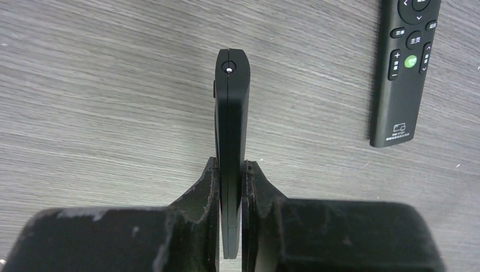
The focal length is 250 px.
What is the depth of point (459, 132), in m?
0.236
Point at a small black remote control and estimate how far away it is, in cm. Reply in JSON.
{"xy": [408, 15], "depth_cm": 16.0}
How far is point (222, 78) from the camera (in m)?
0.089
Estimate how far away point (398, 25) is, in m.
0.163
